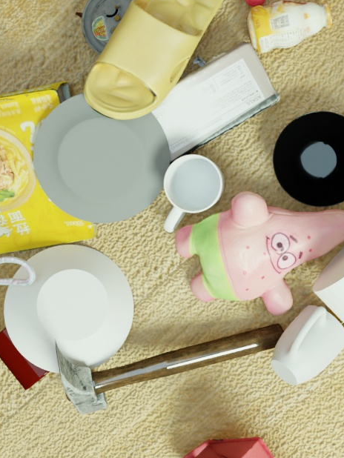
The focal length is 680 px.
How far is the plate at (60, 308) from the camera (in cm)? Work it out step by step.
Edges: (3, 308), (134, 308)
True size ≈ 17.4 cm
Size in pixels = 134 - 3 = 131 px
Distance from the camera = focal length · true size / size in pixels = 680 · 17.4 / 131 = 90.3 cm
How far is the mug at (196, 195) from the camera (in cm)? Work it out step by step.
Edges: (174, 160), (173, 231)
True size ≈ 9.3 cm
Size in pixels = √((174 - 173)² + (231 - 160)²) = 71 px
Distance from the camera = focal length · true size / size in pixels = 680 · 9.3 / 71 = 89.1 cm
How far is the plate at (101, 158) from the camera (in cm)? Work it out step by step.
Edges: (33, 158), (171, 158)
True size ≈ 18.1 cm
Size in pixels = 171 - 33 = 138 px
Distance from the camera = focal length · true size / size in pixels = 680 · 18.1 / 138 = 89.2 cm
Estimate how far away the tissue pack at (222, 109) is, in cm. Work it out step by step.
Edges: (162, 130), (265, 70)
True size ≈ 16.1 cm
Size in pixels = √((265 - 162)² + (130 - 70)²) = 119 px
Distance from the camera = focal length · true size / size in pixels = 680 · 16.1 / 119 = 92.0 cm
